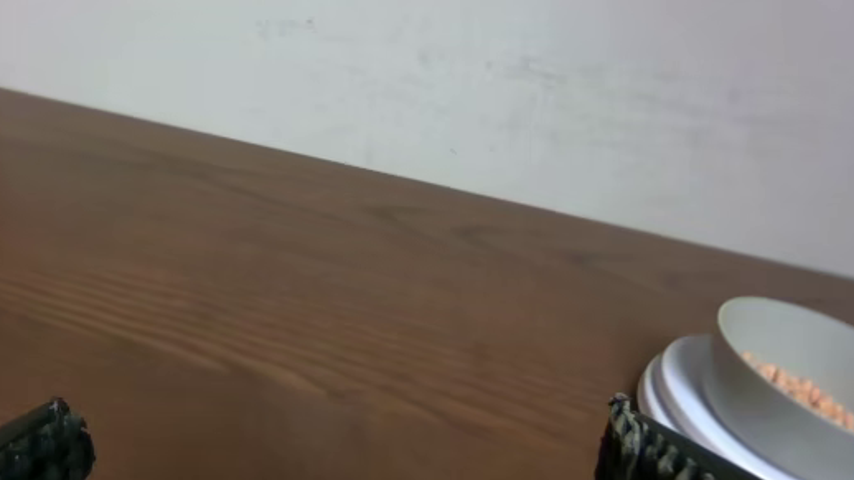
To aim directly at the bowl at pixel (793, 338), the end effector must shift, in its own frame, down.
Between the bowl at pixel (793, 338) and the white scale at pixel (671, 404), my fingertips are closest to the white scale.
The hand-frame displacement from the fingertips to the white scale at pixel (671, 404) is 19.0 cm to the right, 14.6 cm down and 17.1 cm forward.
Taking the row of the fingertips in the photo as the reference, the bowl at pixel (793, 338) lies above it.
